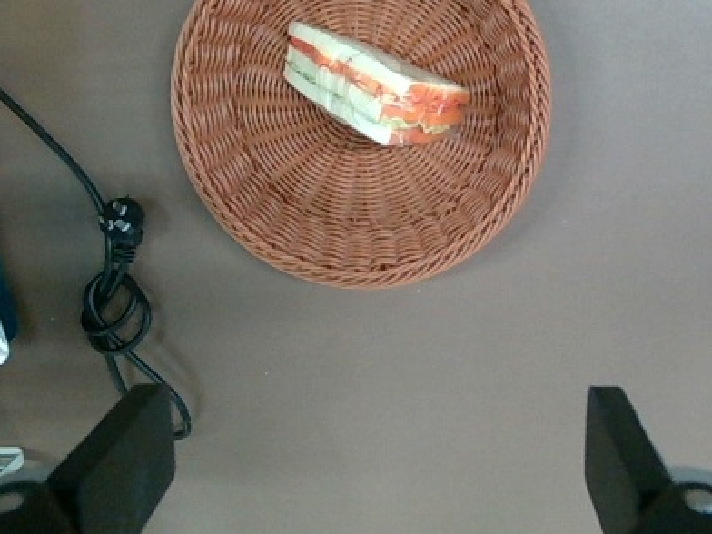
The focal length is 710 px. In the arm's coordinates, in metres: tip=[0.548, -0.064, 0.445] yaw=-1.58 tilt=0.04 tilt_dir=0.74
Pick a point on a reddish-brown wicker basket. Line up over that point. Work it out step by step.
Reddish-brown wicker basket: pixel (346, 211)
Where the gripper would land: (435, 165)
Offset right in the picture ≈ -0.076 m
Offset up in the picture ≈ -0.040 m
Picture right, in the arm's axes = (cos(yaw), sin(yaw)) = (cos(-1.58), sin(-1.58)) = (-0.009, -1.000)
Picture up, in the arm's axes = (-sin(yaw), cos(yaw)) = (1.000, -0.009)
Move = offset right × picture right + offset up × picture up = -0.076 × (-0.009, -1.000) + (-0.040) × (1.000, -0.009) = (-0.039, 0.076) m
Goal = tip + move = (0.548, -0.064) + (-0.039, 0.076) = (0.509, 0.012) m
Length of the move = √((-0.039)² + 0.076²) = 0.085 m
Already lined up (within 0.02 m)? 0.085 ≥ 0.02, so no
